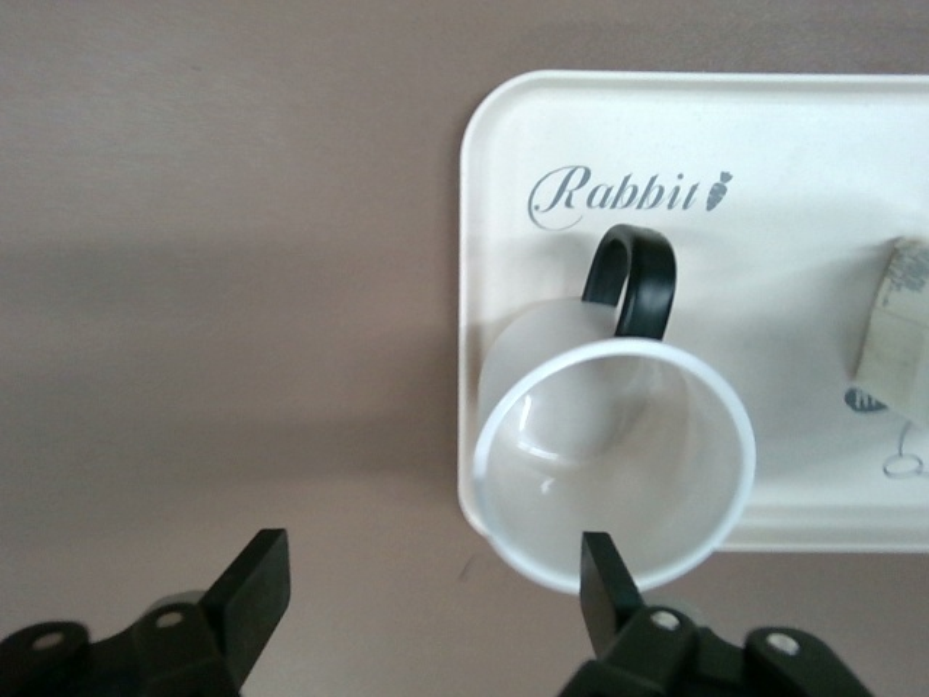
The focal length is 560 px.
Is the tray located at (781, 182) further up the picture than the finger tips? yes
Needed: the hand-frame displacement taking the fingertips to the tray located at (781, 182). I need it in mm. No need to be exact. right: 144 millimeters; up: 129 millimeters; forward: 87 millimeters
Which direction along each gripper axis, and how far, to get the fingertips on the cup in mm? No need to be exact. right: 81 millimeters; up: 14 millimeters; forward: 110 millimeters
